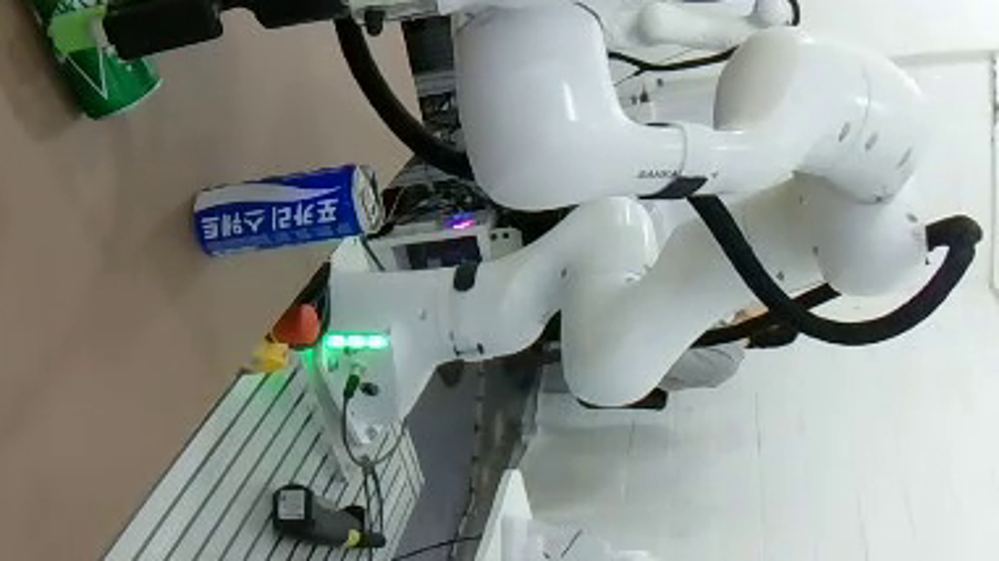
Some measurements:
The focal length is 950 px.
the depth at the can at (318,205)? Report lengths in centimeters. About 65.7 centimeters
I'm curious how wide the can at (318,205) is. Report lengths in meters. About 0.049 meters
